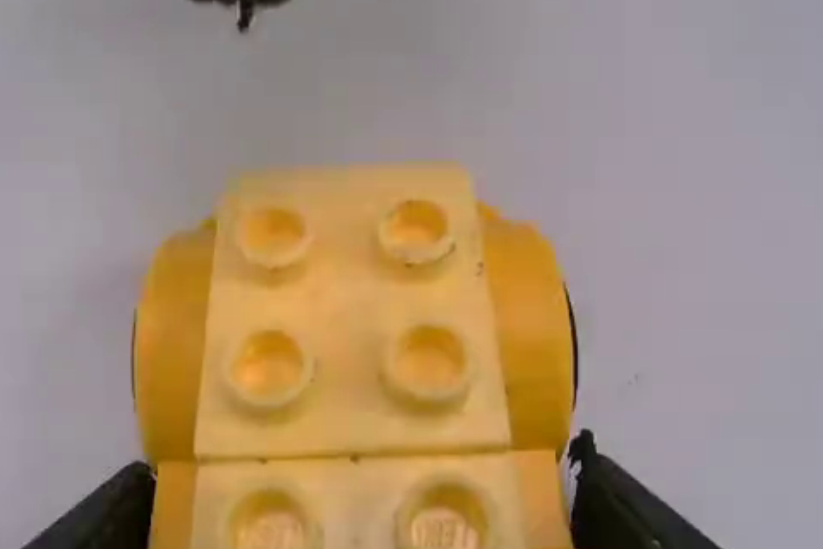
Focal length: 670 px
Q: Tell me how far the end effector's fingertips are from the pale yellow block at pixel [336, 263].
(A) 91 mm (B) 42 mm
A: (B)
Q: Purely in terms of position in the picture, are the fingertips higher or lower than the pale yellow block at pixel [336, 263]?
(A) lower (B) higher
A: (A)
